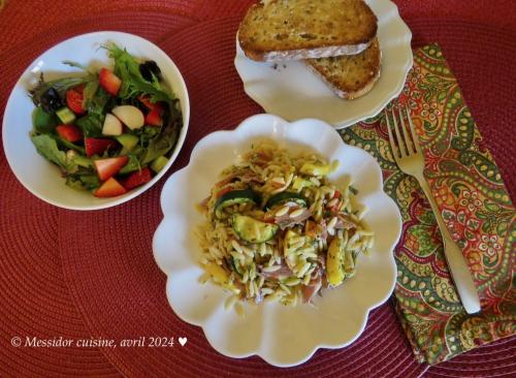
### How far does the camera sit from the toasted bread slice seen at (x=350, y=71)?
67.5 centimeters or so.

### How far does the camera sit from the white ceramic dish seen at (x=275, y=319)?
60.9 centimeters or so.

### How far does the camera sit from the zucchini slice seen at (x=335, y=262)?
59.3 centimeters or so.

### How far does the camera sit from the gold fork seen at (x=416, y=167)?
64.7 centimeters or so.

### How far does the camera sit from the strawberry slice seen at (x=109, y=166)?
63.6 centimeters or so.

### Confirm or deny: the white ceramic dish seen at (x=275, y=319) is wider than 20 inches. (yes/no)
No.

